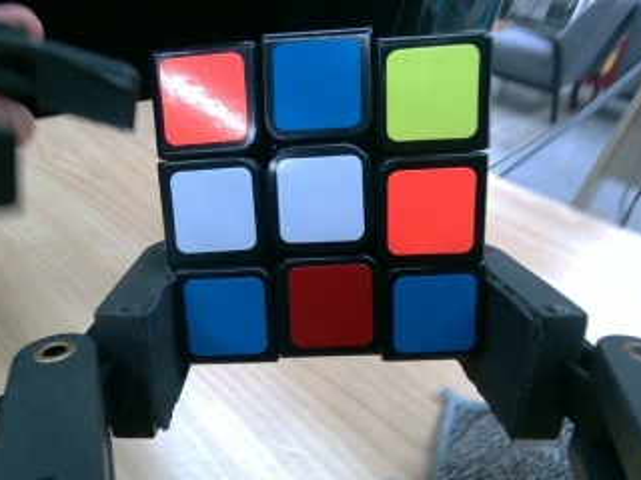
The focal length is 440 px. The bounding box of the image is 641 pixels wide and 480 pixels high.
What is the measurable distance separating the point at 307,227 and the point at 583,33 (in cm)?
334.0

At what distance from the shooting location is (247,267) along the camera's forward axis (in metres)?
0.080

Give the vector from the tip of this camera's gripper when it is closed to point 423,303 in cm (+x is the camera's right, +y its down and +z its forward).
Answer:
(2.0, 0.5, -3.1)

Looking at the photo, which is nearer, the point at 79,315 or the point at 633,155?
the point at 79,315

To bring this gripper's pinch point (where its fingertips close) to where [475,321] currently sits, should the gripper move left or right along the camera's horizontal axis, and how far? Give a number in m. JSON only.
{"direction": "right", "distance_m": 0.029}

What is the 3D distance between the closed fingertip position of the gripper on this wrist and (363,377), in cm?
14.4

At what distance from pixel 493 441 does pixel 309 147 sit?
0.193 meters

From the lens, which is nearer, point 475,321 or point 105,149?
point 475,321

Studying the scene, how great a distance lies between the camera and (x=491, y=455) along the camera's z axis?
205 millimetres

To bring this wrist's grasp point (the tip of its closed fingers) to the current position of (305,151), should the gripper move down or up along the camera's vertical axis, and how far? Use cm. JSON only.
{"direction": "up", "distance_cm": 2.2}

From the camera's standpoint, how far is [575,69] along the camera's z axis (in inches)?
112.87

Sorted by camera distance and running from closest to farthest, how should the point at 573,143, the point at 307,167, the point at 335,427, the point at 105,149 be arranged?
the point at 307,167, the point at 335,427, the point at 105,149, the point at 573,143

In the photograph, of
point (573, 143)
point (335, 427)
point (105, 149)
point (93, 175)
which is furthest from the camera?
point (573, 143)

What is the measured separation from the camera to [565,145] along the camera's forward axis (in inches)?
85.78

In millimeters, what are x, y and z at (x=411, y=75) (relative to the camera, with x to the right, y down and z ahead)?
(15, -28, 75)

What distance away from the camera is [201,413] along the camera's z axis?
0.203 meters

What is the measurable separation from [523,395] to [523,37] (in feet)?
10.502

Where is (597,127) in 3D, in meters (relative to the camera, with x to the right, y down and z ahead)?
(1.509, -0.619, 2.502)

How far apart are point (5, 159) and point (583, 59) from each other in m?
3.453

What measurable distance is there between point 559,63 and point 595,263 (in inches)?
112.59

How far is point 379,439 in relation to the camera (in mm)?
210

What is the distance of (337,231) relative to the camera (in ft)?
0.260

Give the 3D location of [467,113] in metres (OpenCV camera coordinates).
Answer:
(0.025, -0.022, 0.077)

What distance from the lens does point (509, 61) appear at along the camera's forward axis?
2.843 m

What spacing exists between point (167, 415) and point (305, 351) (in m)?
0.027

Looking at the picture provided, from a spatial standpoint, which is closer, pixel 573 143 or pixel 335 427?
pixel 335 427

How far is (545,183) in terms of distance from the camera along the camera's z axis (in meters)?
1.798
